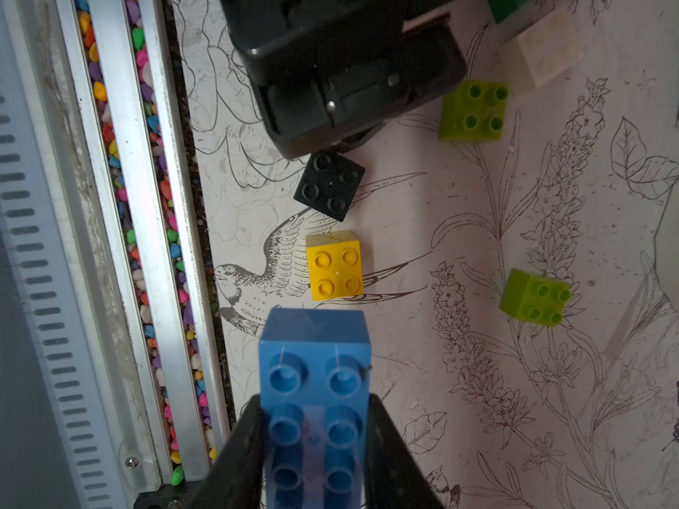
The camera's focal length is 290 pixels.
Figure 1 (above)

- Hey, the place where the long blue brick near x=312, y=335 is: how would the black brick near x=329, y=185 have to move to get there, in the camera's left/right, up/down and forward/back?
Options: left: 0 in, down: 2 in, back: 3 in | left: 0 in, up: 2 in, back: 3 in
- left: 0 in, down: 2 in, back: 3 in
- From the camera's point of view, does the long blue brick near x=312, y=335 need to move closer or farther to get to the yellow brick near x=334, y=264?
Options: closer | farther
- farther
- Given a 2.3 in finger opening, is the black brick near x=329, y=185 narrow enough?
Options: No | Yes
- Yes
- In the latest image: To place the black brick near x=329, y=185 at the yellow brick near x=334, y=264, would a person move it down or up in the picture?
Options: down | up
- down
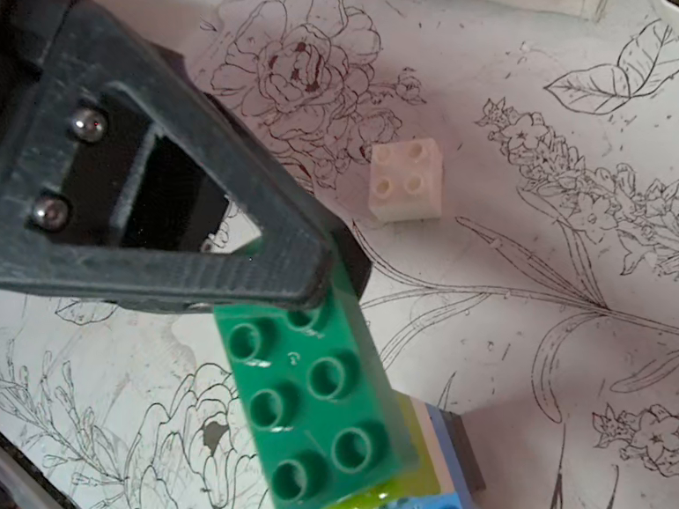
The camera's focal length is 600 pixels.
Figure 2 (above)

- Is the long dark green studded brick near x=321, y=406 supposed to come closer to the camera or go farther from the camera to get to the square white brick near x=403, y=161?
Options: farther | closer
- farther
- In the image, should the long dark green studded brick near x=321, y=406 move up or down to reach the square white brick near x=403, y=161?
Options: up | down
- up
